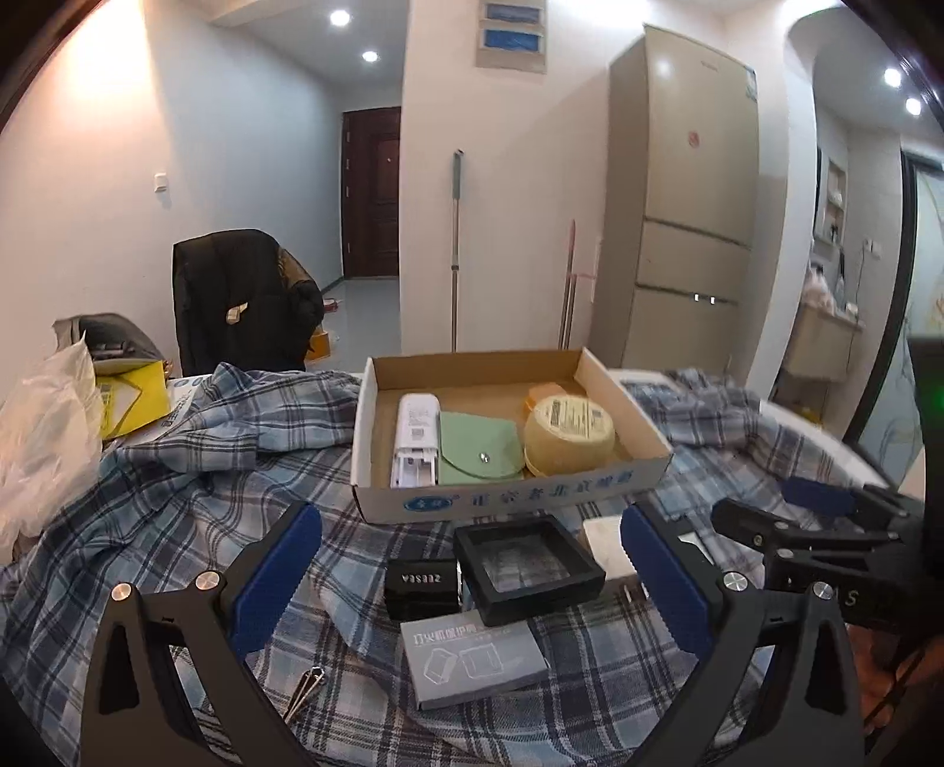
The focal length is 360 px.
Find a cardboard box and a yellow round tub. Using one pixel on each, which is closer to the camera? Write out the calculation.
Cardboard box: at (614, 390), depth ~ 33.7 cm
Yellow round tub: at (570, 434), depth ~ 25.5 cm
Comparison: 25.5 < 33.7
Closer: yellow round tub
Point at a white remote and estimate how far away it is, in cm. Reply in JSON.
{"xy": [416, 440], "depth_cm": 29.0}
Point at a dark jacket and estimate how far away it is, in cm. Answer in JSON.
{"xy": [242, 295], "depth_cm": 114.1}
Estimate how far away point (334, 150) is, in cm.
318.9
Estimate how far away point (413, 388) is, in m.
0.383
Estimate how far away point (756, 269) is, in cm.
124.1
